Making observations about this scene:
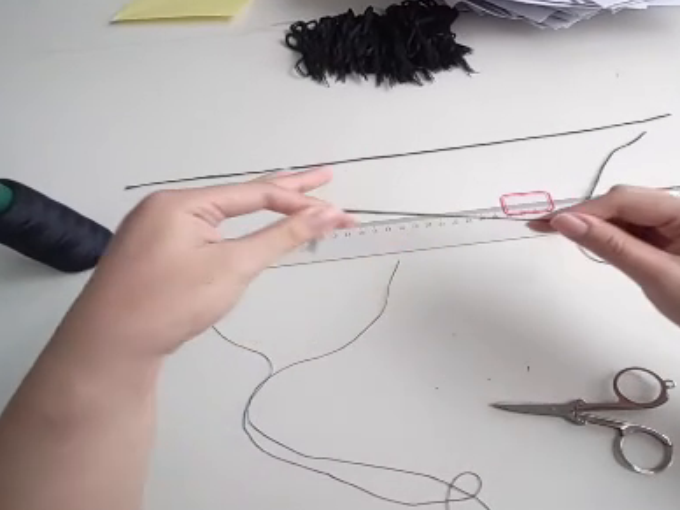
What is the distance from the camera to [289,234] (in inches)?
9.93

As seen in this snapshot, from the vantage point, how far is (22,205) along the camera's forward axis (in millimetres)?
379

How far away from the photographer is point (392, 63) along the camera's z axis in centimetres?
48.1

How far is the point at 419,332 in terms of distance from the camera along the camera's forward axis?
0.377 meters

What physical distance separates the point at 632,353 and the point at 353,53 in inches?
16.02

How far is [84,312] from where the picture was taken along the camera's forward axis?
230mm

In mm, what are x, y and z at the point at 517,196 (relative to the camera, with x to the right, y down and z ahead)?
(135, -58, 404)

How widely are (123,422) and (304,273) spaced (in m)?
0.194

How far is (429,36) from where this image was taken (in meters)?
0.471

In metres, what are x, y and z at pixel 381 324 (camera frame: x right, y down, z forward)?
(0.029, 0.061, 0.385)

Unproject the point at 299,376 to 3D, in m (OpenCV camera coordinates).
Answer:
(-0.023, 0.101, 0.383)

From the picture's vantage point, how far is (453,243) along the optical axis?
39.3 centimetres

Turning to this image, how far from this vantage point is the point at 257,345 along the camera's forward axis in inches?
15.66

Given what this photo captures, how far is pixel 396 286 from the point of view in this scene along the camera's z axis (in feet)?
1.292
